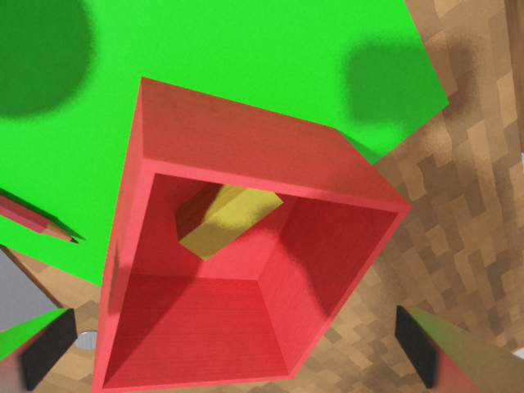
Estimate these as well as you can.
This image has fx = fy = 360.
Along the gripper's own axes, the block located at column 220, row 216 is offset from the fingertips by 1.4 cm left, 1.2 cm up and 8.3 cm forward.
